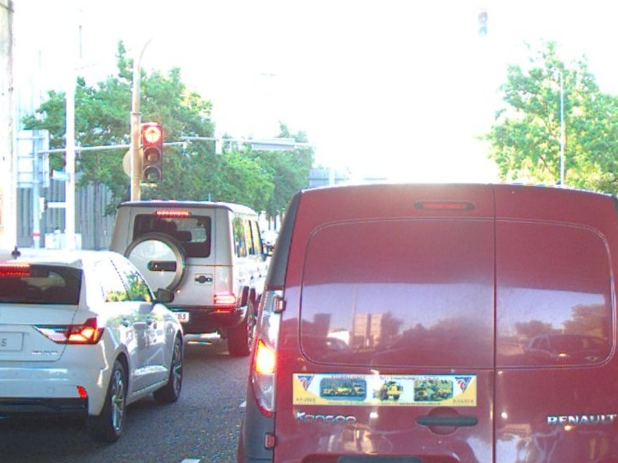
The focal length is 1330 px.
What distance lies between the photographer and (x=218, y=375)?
15.4m

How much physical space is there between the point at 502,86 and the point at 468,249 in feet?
236

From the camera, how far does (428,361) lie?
5.03 meters

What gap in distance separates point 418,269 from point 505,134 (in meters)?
69.5

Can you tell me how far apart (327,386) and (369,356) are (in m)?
0.19

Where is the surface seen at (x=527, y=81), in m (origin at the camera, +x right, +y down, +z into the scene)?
(12.04, -7.90, 72.70)

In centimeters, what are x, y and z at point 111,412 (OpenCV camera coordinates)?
(-147, 129, 1014)

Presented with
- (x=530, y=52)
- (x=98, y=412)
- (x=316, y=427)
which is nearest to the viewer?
(x=316, y=427)

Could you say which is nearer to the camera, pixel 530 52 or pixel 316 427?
pixel 316 427

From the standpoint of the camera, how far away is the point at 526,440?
16.4 feet

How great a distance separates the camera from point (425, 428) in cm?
503

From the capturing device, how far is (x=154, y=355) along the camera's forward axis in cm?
1164

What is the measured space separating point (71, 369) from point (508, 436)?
5.53 m

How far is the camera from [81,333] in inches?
396

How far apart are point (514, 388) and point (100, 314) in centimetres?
569

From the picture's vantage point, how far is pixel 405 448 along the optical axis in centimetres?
498

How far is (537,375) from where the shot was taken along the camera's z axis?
5.00m

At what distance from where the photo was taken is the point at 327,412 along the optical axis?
509 cm

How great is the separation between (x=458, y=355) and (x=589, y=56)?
6795 cm

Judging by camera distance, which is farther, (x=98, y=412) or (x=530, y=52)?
(x=530, y=52)

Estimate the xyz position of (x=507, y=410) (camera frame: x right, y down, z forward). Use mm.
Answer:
(758, 654, 5021)

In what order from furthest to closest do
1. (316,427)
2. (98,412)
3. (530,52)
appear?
(530,52)
(98,412)
(316,427)
